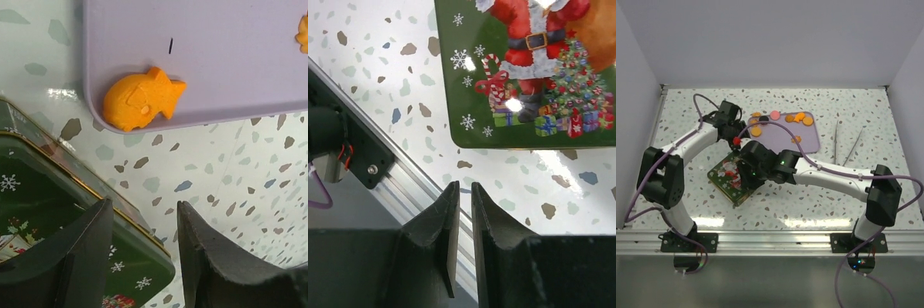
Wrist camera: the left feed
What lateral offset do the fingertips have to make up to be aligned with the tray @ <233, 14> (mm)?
61 to the right

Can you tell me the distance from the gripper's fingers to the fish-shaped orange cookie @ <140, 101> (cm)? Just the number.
7.1

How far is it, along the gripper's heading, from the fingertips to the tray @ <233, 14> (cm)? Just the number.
13.6

